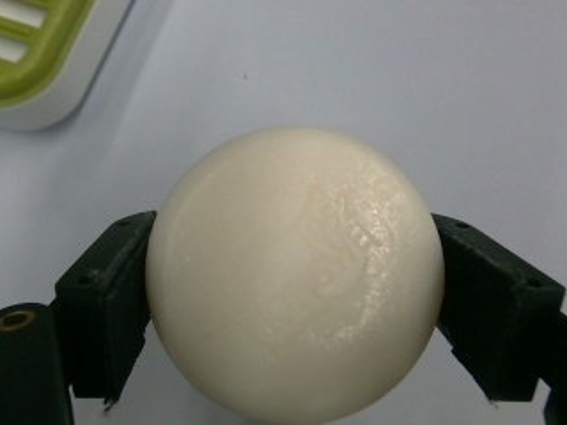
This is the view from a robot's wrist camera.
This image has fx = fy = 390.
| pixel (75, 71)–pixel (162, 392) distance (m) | 0.121 |
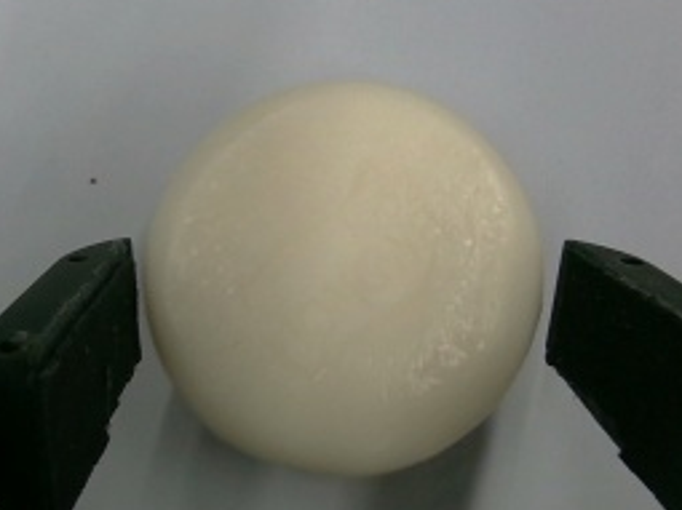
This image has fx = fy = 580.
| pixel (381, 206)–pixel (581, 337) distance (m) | 0.036 |
